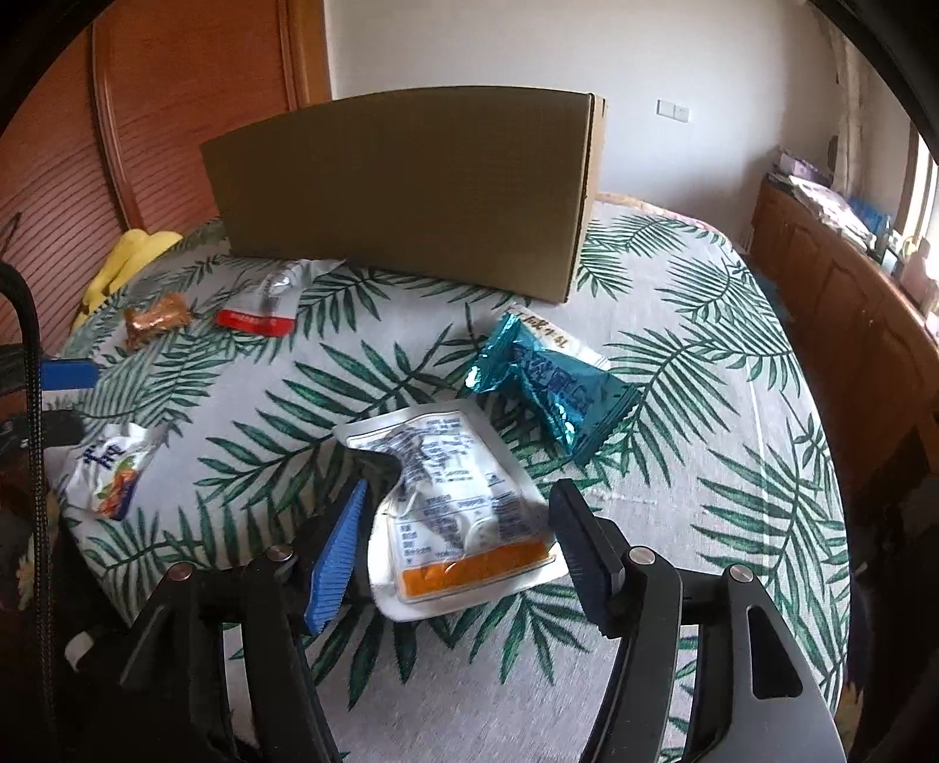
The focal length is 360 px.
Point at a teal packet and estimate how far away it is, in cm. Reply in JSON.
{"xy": [578, 398], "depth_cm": 13.5}
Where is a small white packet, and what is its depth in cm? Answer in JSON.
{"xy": [461, 533], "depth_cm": 10.4}
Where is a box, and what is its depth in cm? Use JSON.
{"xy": [461, 184], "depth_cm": 16.7}
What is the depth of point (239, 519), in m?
0.12
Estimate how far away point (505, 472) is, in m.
0.12
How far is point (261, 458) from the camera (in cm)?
13.7
